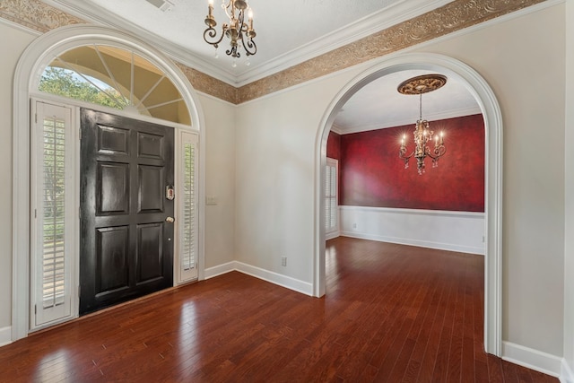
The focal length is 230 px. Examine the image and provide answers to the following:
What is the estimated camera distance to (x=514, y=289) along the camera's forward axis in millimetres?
1864

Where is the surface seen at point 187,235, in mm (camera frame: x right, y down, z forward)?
(-1388, 615, 3277)

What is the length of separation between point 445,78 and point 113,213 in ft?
16.4

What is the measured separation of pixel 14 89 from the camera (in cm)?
202

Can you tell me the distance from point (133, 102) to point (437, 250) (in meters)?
6.22

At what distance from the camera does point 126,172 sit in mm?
2719

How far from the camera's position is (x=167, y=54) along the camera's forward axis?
119 inches

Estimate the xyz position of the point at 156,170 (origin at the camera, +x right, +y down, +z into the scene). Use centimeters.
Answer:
(-165, -26, 297)

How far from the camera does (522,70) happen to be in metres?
1.84

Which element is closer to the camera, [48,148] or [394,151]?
[48,148]

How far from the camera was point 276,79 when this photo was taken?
3.40 m

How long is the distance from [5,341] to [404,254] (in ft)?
18.7

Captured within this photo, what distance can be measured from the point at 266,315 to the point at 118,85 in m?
3.10

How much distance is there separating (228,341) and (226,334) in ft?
0.37

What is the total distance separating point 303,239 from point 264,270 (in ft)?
2.90

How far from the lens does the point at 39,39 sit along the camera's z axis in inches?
84.4

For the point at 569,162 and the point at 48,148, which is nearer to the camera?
the point at 569,162

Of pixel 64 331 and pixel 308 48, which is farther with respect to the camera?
pixel 308 48

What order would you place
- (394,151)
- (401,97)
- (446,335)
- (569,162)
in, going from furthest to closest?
(394,151), (401,97), (446,335), (569,162)

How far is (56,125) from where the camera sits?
7.37 ft

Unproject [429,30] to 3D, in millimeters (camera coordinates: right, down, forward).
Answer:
(1367, -1552, 2250)

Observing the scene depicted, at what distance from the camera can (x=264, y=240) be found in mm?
3545

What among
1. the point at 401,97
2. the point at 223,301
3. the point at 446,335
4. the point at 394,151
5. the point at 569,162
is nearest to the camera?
the point at 569,162
